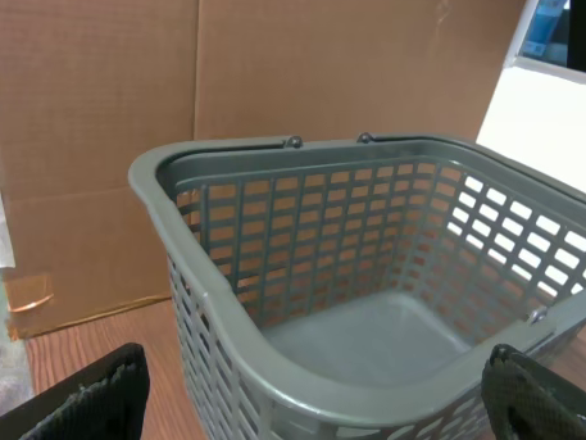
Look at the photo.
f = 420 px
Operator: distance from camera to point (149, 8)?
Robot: 40.4 cm
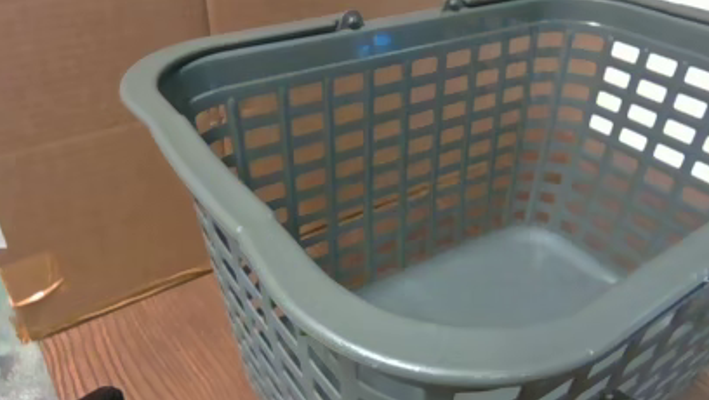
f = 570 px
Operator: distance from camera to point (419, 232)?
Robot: 52.9 cm
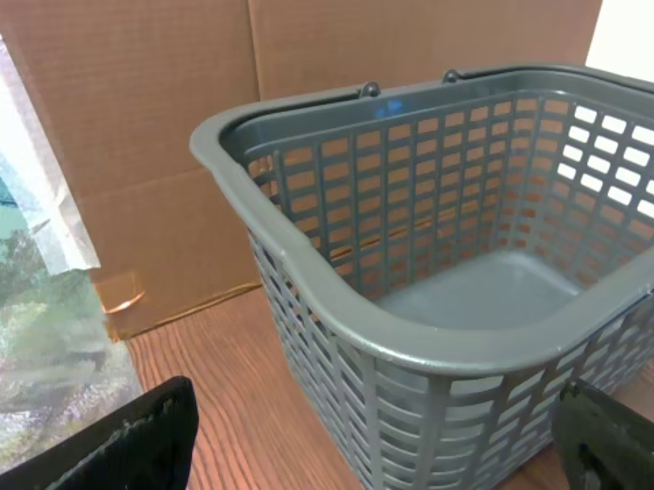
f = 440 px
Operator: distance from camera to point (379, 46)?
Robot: 51.1 cm
